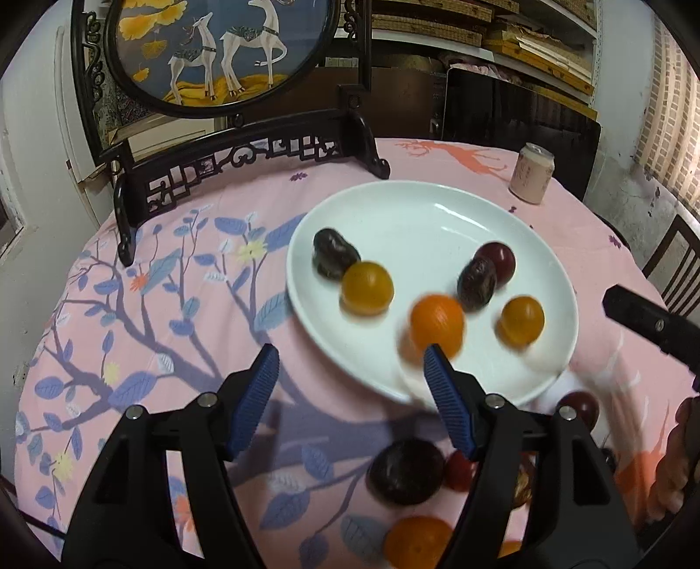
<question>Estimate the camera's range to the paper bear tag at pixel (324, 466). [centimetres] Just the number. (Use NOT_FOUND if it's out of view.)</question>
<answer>NOT_FOUND</answer>
<question>Point to the pale can, then give the depth in centimetres. (Use NOT_FOUND if it's out of view.)</question>
<answer>(531, 173), 32.7cm</answer>
<question>Is it the surface at (327, 423) or the surface at (234, 321) that's closer to the camera?</question>
<answer>surface at (327, 423)</answer>
<question>I'd like to know the distance between the surface at (509, 94) and the pink floral tablecloth at pixel (174, 306). [centimetres] Just the number. (Use NOT_FOUND if it's out of view.)</question>
<answer>127.1</answer>
